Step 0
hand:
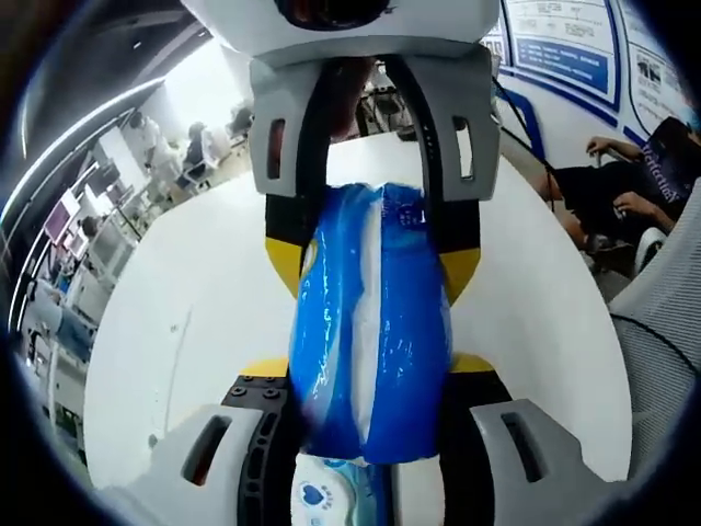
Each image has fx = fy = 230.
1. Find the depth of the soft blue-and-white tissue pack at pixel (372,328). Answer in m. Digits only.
0.080
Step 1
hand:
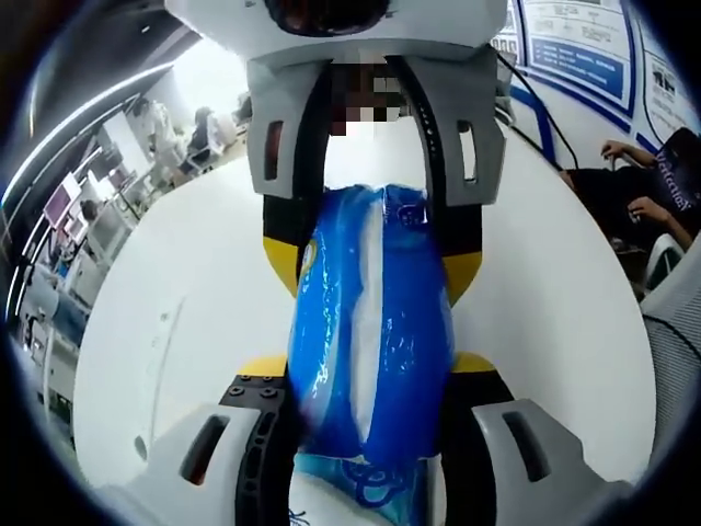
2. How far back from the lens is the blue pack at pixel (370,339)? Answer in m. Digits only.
0.077
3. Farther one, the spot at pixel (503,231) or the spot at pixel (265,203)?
spot at pixel (503,231)
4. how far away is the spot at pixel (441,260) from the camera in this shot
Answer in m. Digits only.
0.095
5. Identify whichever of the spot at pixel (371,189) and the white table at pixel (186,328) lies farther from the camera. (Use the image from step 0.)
white table at pixel (186,328)
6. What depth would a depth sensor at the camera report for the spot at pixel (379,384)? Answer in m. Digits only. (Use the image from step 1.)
0.068
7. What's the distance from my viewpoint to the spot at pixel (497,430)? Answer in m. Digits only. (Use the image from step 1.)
0.043
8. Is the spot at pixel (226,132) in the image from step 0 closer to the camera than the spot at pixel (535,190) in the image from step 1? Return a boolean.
false
